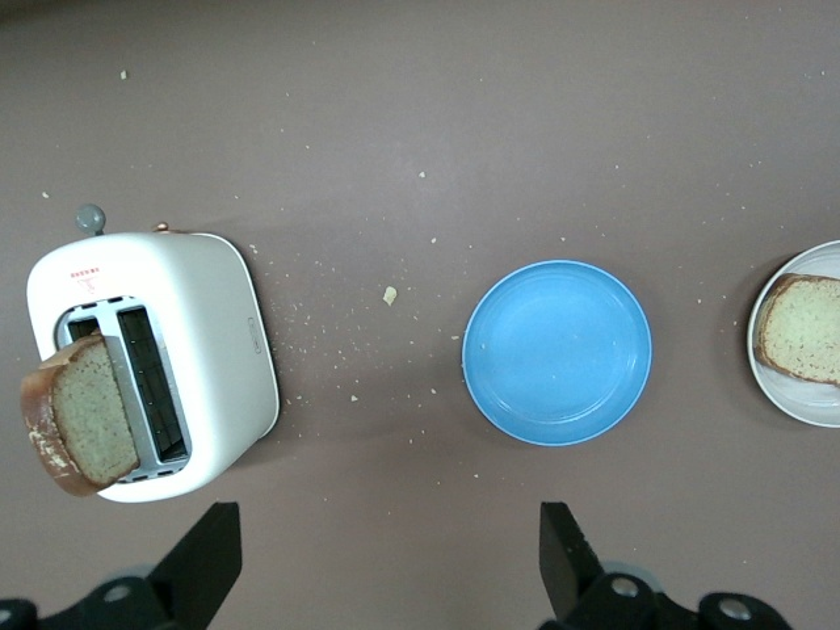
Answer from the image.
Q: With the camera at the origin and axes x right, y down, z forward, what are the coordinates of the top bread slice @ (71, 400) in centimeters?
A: (-24.8, 5.6, 35.4)
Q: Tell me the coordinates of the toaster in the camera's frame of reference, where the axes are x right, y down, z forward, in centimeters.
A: (-20.2, -1.9, 39.8)
